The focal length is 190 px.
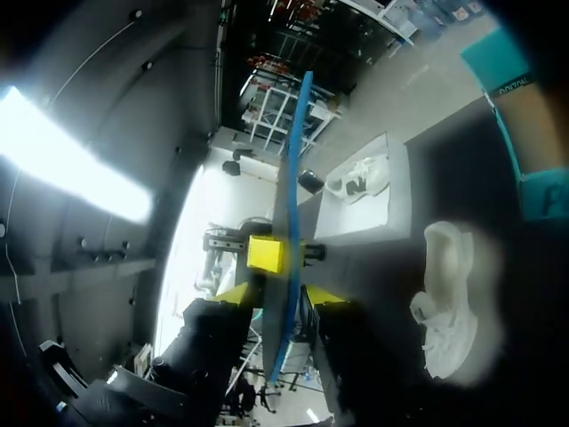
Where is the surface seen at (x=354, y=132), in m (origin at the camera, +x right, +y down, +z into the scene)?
(1.108, -1.206, 2.399)

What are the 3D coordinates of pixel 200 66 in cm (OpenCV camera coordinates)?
(-157.7, -300.2, 267.0)

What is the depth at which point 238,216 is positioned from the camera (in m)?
4.641

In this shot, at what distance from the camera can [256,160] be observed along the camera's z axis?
489.2 cm

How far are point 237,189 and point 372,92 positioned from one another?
3.795 m

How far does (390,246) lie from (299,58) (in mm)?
5346

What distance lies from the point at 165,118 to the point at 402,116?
3968 millimetres

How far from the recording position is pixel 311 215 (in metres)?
1.078

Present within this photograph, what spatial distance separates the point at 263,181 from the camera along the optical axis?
4.919 m

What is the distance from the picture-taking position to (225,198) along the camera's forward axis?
4638mm

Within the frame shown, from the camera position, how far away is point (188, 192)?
4.410 metres

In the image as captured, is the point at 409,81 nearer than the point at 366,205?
No

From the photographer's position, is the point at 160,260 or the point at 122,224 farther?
the point at 160,260

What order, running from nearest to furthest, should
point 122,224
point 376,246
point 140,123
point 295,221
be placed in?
point 295,221
point 376,246
point 140,123
point 122,224

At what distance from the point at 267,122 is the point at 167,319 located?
5.550 m

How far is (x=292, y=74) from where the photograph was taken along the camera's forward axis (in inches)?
105.31

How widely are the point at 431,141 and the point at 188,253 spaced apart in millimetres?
4832

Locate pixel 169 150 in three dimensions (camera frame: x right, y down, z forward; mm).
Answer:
(-2618, -1534, 3781)

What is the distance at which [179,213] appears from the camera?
428.9 cm

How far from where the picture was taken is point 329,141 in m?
3.260

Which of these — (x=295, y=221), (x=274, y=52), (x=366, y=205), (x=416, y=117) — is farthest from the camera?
(x=274, y=52)

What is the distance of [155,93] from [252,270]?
139.59 inches
